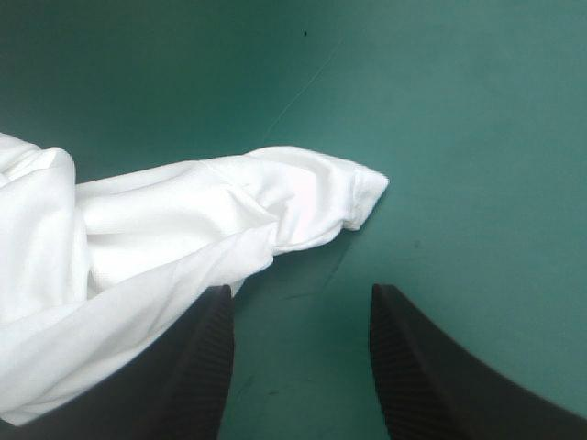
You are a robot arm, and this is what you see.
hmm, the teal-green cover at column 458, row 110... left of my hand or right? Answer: right
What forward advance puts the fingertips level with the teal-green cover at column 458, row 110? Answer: roughly 14.8 cm
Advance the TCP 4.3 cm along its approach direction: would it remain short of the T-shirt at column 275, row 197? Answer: yes
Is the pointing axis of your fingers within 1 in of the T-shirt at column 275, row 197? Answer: yes
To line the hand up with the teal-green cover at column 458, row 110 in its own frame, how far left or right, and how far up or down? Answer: 8.9 cm to the right / 3.0 cm up
